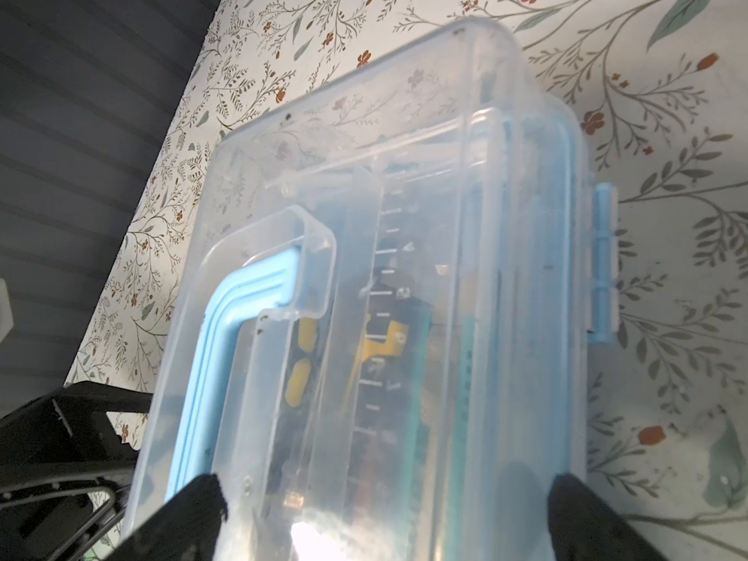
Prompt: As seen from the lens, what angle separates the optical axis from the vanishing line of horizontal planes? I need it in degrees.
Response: 49°.

